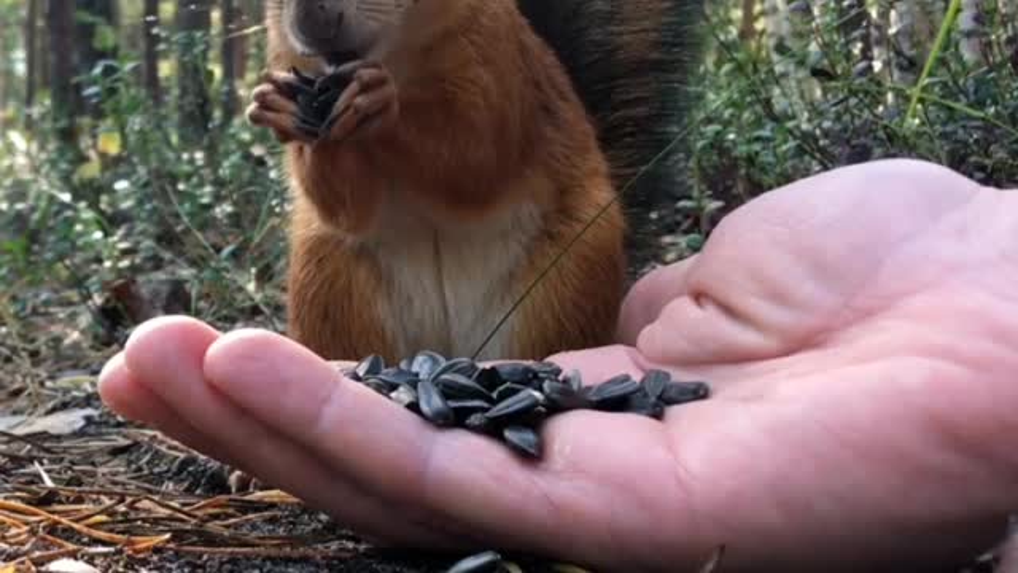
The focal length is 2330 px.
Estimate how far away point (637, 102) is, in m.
0.65
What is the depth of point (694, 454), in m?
0.44
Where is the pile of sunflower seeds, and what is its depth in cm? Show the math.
Position in the image: (516, 395)
Endpoints: (344, 373), (703, 398)
Span in the image = sqrt((703 - 344)**2 + (398 - 373)**2) = 360 px
Actual span ~ 7.3 cm
Distance = focal length * actual span / span in the image = 2330 * 7.3 / 360 = 47.2 cm
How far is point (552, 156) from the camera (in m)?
0.59
